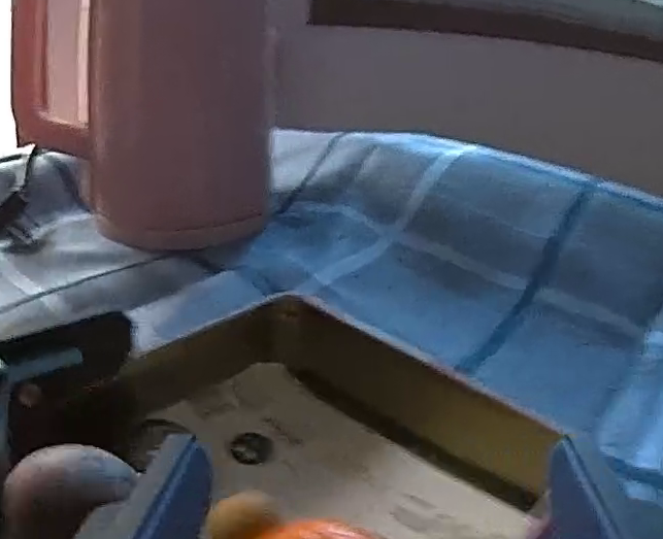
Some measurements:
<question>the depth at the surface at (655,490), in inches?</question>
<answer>8.9 inches</answer>
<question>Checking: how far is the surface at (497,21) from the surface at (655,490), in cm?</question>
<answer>123.5 centimetres</answer>
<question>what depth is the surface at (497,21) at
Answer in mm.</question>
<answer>1262 millimetres</answer>
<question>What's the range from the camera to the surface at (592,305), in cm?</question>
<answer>34.6 centimetres</answer>
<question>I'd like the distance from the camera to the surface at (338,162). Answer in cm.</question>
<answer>49.4 centimetres</answer>
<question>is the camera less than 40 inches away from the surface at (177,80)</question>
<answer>yep</answer>
